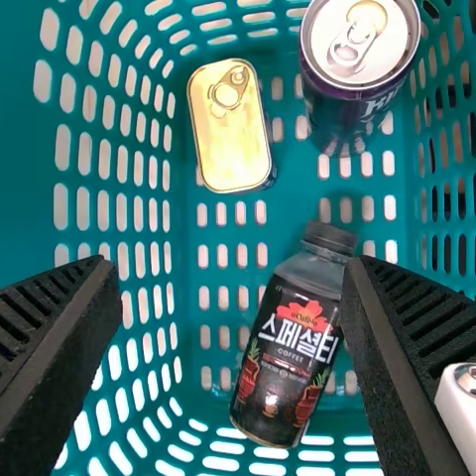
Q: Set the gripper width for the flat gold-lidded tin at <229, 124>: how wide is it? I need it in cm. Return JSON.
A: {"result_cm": 5.6}
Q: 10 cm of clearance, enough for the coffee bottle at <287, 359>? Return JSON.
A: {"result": true}
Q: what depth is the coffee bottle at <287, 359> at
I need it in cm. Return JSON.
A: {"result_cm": 26.6}
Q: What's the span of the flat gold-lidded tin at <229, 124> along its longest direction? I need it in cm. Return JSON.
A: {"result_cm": 10.2}
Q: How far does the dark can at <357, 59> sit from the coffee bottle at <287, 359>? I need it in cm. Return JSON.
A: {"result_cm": 19.1}
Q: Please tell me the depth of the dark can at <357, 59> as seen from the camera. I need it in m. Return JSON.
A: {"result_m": 0.181}
